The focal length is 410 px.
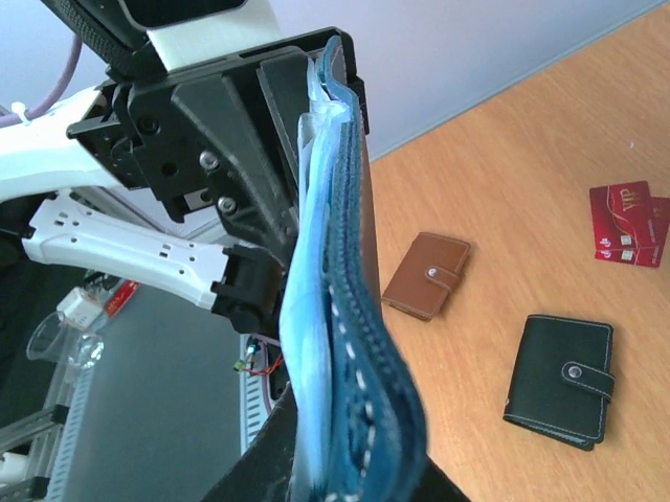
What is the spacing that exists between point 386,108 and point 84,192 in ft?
1.72

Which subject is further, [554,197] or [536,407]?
[554,197]

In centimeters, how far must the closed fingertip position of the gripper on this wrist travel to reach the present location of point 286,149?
7.8

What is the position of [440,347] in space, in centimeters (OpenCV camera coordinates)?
(11.9, 11.0, 45.4)

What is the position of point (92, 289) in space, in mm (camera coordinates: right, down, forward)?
(-540, 93, 921)

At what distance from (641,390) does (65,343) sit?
83.5cm

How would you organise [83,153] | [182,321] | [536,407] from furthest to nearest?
[182,321] → [536,407] → [83,153]

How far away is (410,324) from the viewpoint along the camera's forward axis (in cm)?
48.8

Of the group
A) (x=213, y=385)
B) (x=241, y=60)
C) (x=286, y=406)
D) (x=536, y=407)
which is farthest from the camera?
(x=213, y=385)

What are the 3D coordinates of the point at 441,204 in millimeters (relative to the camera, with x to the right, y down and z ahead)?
(149, -60, 563)

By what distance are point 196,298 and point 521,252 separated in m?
0.37

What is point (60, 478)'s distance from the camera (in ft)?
2.09

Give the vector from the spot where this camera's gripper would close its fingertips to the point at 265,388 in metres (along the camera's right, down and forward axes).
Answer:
(-0.086, 0.147, 0.434)

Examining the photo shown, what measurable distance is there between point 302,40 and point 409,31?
1.666 feet

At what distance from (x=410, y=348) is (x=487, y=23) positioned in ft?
1.62

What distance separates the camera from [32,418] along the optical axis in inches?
28.61

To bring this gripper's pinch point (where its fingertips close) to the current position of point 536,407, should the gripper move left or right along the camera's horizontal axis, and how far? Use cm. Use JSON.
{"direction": "right", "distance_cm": 18.0}

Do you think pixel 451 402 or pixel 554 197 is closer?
pixel 451 402

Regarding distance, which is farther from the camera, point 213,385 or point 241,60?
point 213,385

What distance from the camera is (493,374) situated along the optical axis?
0.41 meters

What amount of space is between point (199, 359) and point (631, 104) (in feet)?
2.23

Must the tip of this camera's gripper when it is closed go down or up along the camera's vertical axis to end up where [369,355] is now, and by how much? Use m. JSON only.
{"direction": "up", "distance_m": 0.019}

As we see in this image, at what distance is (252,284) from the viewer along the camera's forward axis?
45.8cm

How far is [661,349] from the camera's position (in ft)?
1.16

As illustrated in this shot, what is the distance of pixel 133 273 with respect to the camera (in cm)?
43.5

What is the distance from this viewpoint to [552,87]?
1.900ft

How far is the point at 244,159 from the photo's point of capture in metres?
0.13
